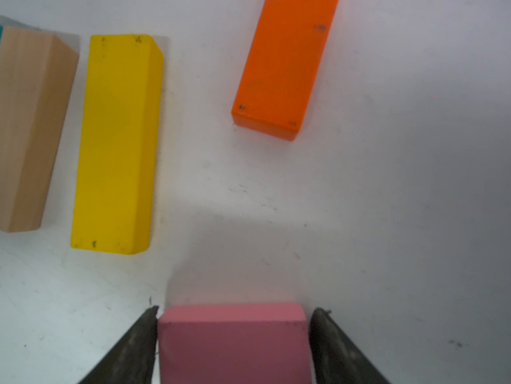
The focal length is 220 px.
Query: The gripper needs to line up with the orange block at pixel (294,22); what side-to-side move does that take? Tell me briefly.
Result: Looks like 2.0 cm right.
Query: The gripper needs to line up with the short pink block at pixel (230,349); what side-to-side move does that take? Tell me briefly.
Result: Looks like 0.4 cm left.
Query: The gripper needs to line up with the long yellow block at pixel (123,82); what side-to-side move does that take? Tell me briefly.
Result: Looks like 4.9 cm left.
Query: What's the approach-axis offset to the long yellow block at pixel (123,82) from the fingertips? Tell me briefly.
Result: Estimated 4.1 cm.
Query: How far must the end effector move forward until its tips are level with the orange block at pixel (294,22)? Tell me briefly.
Result: 4.2 cm more.
